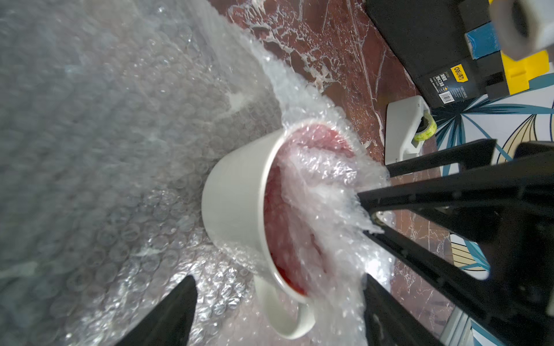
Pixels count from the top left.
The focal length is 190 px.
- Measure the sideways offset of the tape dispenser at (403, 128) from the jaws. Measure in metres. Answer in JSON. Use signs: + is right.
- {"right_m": 0.205}
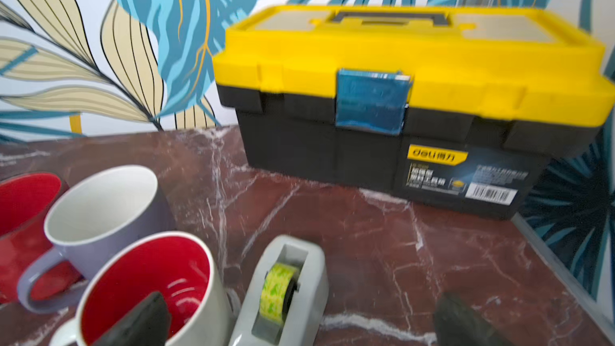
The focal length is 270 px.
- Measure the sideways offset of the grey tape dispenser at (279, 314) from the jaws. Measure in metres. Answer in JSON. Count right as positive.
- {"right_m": -0.015}
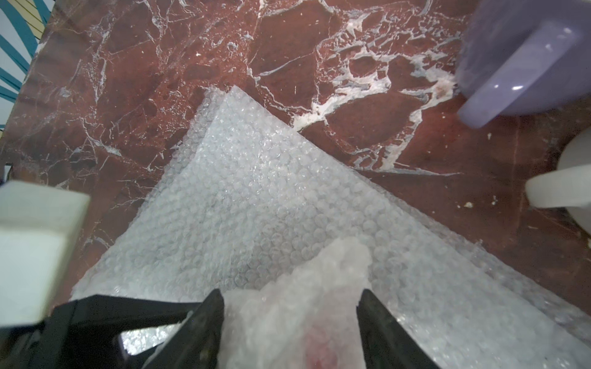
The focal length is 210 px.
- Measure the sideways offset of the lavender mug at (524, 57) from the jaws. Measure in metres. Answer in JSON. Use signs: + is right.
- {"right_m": 0.105}
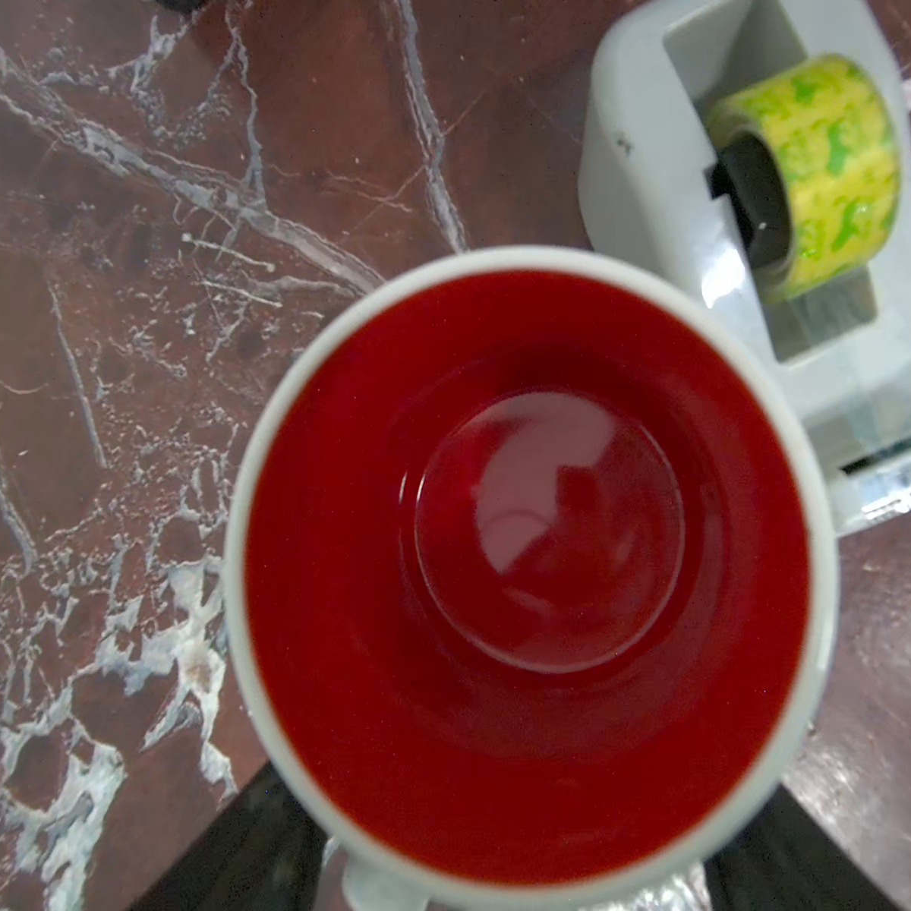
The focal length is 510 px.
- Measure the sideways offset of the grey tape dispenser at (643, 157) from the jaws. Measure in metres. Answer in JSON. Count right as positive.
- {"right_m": 0.026}
